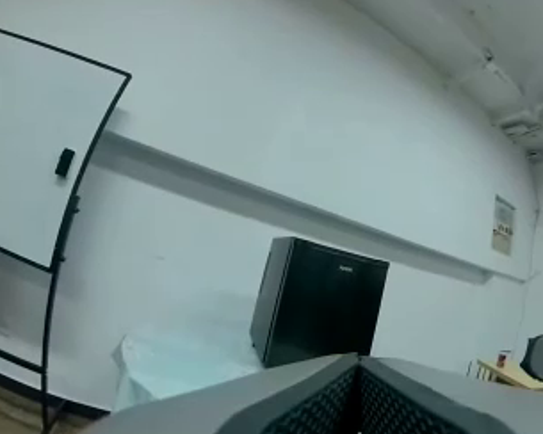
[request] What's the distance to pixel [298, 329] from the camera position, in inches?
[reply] It's about 34.6 inches away.
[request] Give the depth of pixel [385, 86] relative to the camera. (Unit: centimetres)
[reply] I'd say 167.0 centimetres.
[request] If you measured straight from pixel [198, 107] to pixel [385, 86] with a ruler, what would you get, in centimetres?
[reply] My estimate is 124.7 centimetres.
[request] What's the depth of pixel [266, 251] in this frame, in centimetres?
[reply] Its depth is about 151.8 centimetres.
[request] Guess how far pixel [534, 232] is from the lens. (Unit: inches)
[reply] About 80.0 inches.
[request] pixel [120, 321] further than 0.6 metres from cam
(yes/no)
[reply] Yes
